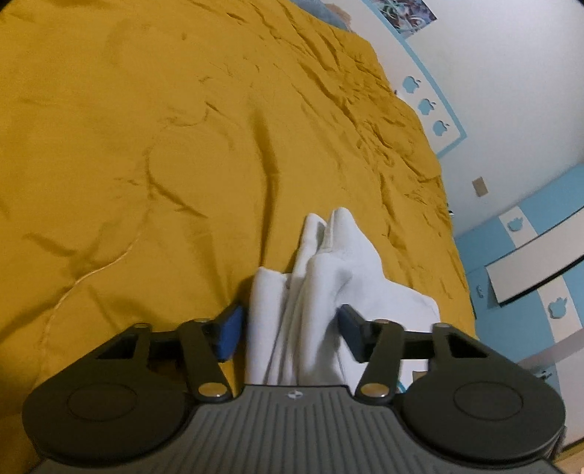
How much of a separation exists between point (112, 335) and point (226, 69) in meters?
0.299

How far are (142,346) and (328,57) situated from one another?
106.8 centimetres

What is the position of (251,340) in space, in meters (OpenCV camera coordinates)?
(-0.019, 0.050, 0.125)

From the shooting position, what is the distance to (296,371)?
0.124 metres

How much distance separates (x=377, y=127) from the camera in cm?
91.7

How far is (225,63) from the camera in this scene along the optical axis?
0.911 feet

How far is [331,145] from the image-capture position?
0.410m

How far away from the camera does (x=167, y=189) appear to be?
136 millimetres

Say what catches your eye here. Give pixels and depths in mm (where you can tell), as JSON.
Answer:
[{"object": "blue-and-white cabinet", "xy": [533, 256]}, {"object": "mustard bedspread", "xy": [145, 146], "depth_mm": 136}, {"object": "folded white sweatshirt", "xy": [345, 256]}]

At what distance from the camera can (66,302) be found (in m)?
0.074

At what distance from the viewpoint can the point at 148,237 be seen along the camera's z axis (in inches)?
4.55

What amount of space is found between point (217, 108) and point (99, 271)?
6.85 inches

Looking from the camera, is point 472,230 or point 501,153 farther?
point 472,230

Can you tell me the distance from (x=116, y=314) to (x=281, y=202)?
0.152 metres

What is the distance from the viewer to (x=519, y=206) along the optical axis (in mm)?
1680

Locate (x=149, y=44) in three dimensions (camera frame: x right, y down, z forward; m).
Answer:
(-0.129, -0.176, 0.179)

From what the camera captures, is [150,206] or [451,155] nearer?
[150,206]
